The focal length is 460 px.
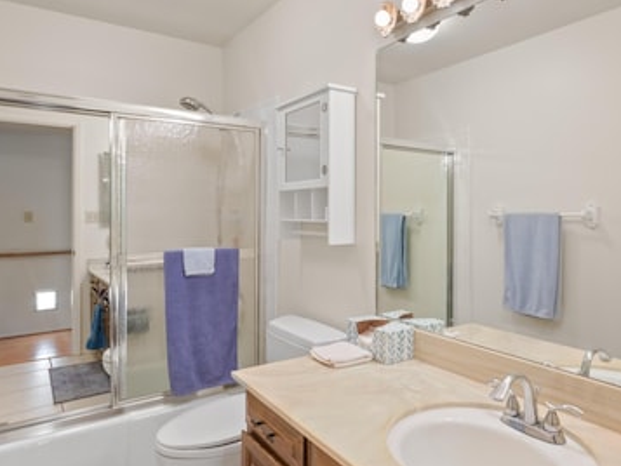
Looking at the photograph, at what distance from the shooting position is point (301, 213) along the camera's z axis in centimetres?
237

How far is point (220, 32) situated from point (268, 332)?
6.67ft

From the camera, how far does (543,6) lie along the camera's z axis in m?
1.30

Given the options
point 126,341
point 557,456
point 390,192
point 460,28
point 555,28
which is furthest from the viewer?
point 126,341

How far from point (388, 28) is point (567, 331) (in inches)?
50.2

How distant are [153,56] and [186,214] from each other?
1302mm

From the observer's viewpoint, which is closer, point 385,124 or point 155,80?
point 385,124

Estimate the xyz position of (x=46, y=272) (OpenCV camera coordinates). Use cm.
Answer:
(-234, 34, 419)

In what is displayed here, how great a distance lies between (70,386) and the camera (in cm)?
291

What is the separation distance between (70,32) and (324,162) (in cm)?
199

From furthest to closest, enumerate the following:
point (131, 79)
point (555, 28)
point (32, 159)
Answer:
point (32, 159) → point (131, 79) → point (555, 28)

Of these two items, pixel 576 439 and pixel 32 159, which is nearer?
pixel 576 439

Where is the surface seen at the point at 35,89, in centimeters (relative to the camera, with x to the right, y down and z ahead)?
(-163, -86, 280)

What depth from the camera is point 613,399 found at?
3.50 feet

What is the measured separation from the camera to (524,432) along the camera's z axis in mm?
1068

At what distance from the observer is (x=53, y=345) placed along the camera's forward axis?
12.2 ft

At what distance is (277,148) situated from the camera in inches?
102

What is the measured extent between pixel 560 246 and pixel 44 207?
4.29 meters

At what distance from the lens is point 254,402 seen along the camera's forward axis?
1429 millimetres

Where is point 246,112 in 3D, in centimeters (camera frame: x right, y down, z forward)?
(-42, -80, 304)

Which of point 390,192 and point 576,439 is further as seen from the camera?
point 390,192

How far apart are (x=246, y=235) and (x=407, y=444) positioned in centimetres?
181

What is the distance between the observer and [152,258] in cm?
246
